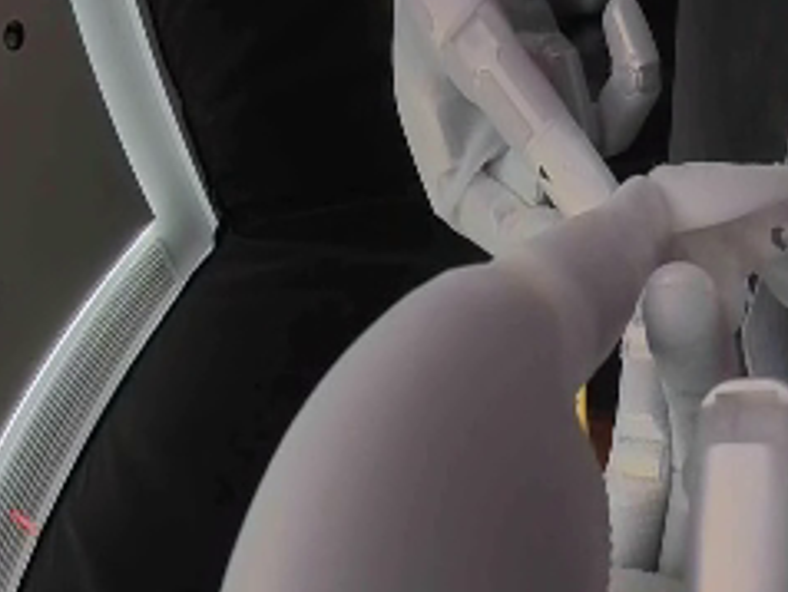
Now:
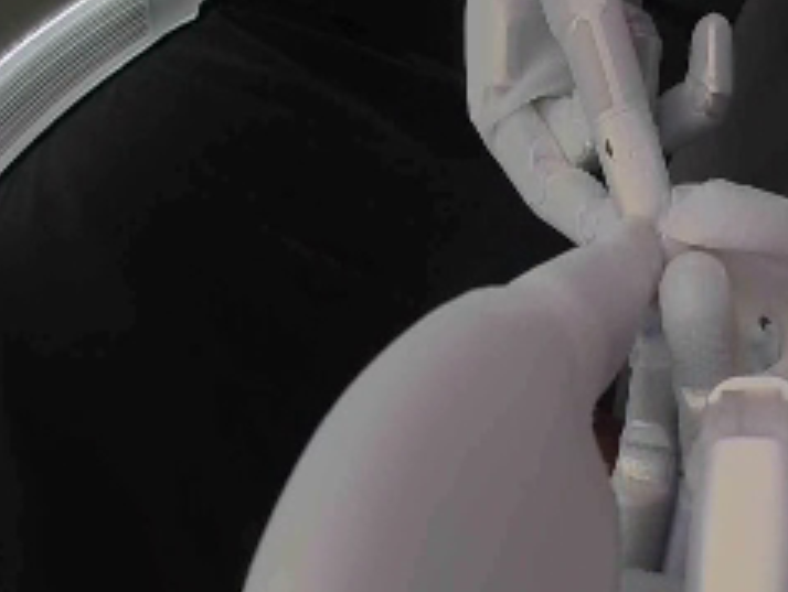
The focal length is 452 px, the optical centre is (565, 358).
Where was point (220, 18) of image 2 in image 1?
[234, 238]
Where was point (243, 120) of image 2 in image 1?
[284, 317]
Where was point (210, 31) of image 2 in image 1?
[229, 254]
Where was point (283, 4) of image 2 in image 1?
[286, 200]
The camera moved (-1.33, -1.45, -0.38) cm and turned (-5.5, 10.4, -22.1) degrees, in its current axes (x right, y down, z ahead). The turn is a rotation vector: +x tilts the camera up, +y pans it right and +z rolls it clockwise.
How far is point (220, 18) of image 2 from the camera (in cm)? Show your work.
Match in image 1: (234, 238)
Lens distortion: too large to triangulate
Estimated depth ~ 103.1 cm
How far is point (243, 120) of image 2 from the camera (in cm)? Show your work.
Match in image 1: (284, 317)
Lens distortion: too large to triangulate
Estimated depth ~ 91.9 cm
